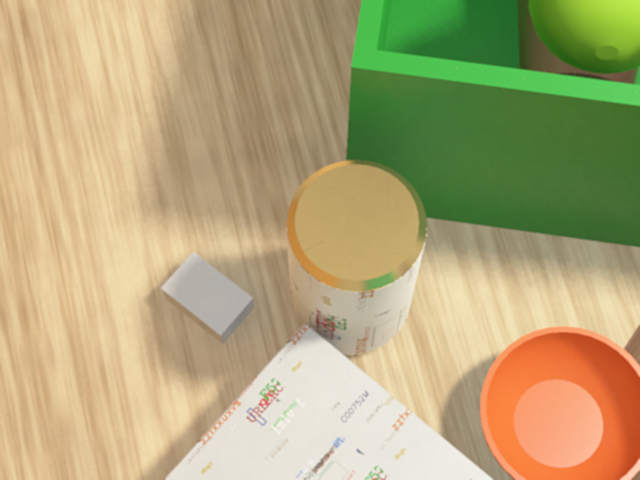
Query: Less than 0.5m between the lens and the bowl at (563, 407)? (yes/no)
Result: No.
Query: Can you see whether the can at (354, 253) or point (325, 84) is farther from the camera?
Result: Point (325, 84).
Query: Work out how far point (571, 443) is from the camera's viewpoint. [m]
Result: About 0.684m.
